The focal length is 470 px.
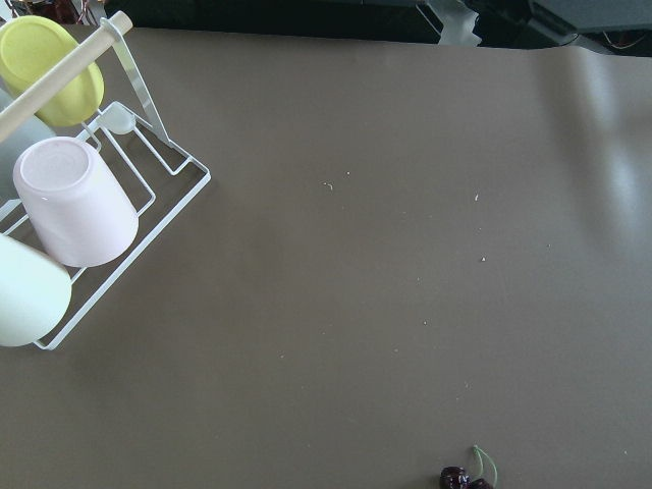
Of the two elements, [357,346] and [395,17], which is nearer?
[357,346]

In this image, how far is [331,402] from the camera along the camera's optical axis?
17.94 inches

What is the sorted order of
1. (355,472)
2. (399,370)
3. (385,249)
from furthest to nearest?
(385,249) → (399,370) → (355,472)

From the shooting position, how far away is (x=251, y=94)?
0.54 metres

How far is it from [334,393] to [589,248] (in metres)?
0.33

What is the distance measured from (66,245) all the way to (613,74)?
0.65 meters

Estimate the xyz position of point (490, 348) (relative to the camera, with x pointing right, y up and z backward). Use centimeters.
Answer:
(16.9, -10.5, -48.8)

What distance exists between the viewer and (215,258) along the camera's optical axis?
1.587ft

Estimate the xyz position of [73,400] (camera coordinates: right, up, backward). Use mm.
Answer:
(-231, -140, -432)

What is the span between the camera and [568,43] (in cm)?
61.2

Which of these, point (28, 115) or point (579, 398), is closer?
point (28, 115)

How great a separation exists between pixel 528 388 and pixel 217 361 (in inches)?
12.28

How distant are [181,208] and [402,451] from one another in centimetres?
32.7

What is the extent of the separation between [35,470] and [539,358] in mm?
489

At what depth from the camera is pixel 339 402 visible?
457 mm

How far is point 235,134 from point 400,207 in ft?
0.65

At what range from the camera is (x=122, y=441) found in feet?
1.40

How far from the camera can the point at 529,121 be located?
0.57m

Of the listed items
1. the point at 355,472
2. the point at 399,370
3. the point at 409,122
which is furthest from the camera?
the point at 409,122

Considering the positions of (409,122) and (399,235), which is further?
(409,122)

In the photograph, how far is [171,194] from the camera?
0.50 meters

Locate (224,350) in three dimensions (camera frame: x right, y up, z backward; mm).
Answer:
(-99, -100, -459)

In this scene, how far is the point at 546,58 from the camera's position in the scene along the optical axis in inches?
23.61
